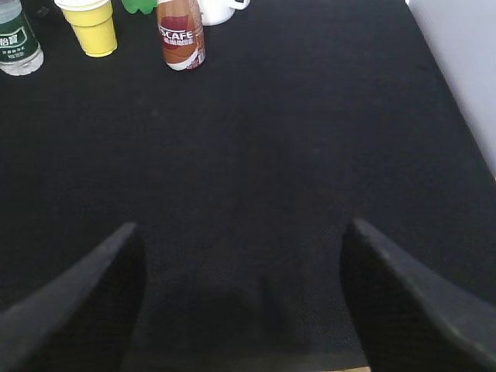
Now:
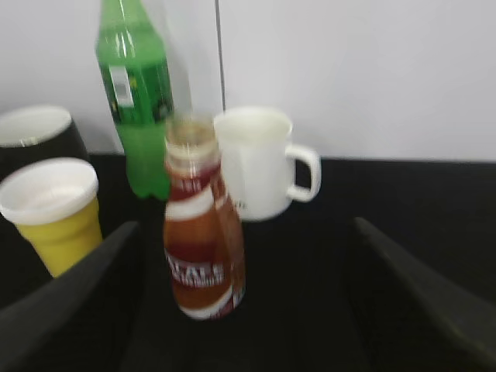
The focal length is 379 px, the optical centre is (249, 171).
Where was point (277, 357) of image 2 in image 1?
[220, 88]
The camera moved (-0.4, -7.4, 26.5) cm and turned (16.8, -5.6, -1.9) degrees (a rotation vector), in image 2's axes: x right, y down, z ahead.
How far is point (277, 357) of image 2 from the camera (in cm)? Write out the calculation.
Match in image 1: (220, 88)
Lens distortion: small
Corrected for the turn = (220, 88) rotated by (-16.8, 5.6, 1.9) degrees = (258, 200)
Shift in y = 200 - 357 = -157 px
Pixels from centre = 200 - 171 = 29 px
Depth = (focal length · move down - pixels from centre · move ahead) / shift = (379 · (-7.4) - 29 · 26.5) / (-157) = (-2804.6 - 768.5) / (-157) = -3573.1 / (-157) = 22.8 cm
